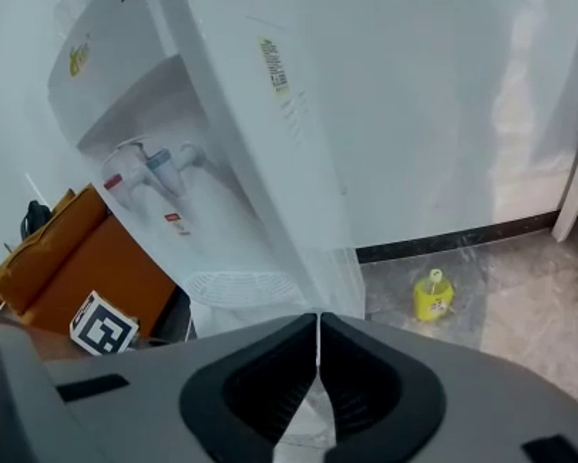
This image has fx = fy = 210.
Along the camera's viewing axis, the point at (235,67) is 14.3 cm out.
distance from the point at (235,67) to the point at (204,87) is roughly 3.2 cm
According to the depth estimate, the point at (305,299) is 30.4 cm from the camera.
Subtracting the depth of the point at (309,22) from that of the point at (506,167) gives 8.9 cm.
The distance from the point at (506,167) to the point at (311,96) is 57.2 cm.
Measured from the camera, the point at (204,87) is 13.5 cm away.
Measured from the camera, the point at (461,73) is 30.0 cm away.
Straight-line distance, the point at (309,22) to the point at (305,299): 50.8 cm.
